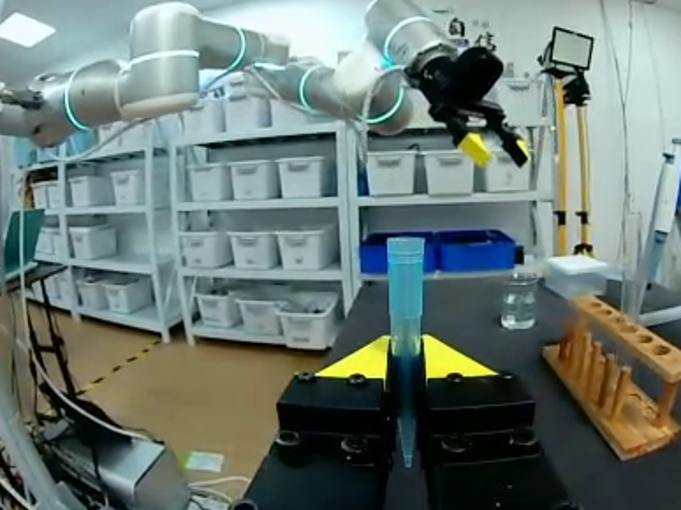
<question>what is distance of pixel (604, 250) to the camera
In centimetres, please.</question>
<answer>Looks like 223 cm.</answer>
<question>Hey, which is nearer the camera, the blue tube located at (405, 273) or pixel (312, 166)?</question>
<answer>The blue tube located at (405, 273) is closest.</answer>
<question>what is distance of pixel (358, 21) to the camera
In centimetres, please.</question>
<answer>About 236 cm from the camera.</answer>
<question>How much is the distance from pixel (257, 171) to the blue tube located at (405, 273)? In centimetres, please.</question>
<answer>About 219 cm apart.</answer>
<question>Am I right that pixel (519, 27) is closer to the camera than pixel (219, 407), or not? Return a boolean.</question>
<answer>False</answer>
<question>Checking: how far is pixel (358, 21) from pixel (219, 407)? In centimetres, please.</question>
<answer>The distance is about 265 cm.</answer>
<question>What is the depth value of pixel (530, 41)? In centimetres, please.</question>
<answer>Depth: 211 cm.</answer>
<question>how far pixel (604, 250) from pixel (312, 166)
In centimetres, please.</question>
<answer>That's roughly 215 cm.</answer>
